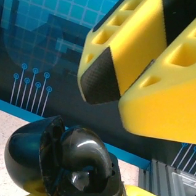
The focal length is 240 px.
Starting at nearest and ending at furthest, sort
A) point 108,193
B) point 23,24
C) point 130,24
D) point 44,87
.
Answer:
1. point 108,193
2. point 130,24
3. point 23,24
4. point 44,87

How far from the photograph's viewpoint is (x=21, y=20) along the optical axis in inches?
26.36

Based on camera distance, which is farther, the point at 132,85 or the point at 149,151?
the point at 149,151

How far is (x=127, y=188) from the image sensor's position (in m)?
0.083

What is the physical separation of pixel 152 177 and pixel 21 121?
0.396m

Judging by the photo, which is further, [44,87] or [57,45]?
[44,87]

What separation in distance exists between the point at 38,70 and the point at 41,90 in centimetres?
6.2

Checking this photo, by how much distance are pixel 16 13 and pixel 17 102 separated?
26.7cm

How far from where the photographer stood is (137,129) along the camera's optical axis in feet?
0.288

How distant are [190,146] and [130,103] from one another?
67.7 centimetres

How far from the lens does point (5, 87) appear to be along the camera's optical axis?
747 mm

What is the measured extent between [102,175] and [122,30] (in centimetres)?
6.8

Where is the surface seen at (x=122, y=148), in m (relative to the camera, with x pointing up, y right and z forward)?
(-0.155, 0.074, 0.737)

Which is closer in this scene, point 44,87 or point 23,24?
point 23,24

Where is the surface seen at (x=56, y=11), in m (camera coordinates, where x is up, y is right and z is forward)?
(0.228, -0.111, 0.647)

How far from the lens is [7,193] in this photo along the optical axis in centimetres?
43.7

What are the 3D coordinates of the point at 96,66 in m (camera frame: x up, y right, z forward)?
(0.014, -0.001, 0.110)

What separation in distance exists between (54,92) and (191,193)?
47.5cm

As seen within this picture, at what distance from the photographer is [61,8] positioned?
2.105 ft

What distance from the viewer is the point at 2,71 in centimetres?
73.1

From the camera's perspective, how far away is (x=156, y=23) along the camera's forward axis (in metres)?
0.124

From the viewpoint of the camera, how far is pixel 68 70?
27.20 inches

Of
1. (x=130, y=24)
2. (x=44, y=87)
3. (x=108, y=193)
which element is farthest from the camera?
(x=44, y=87)
